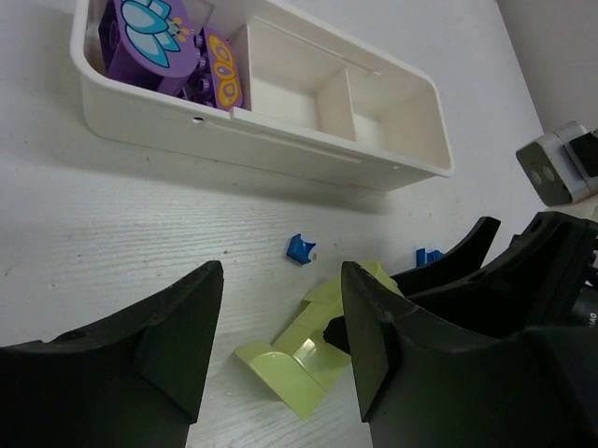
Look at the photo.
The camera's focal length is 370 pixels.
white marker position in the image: Not in view
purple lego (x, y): (150,42)
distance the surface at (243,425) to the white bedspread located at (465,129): Not in view
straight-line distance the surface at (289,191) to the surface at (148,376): 210 mm
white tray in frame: Yes
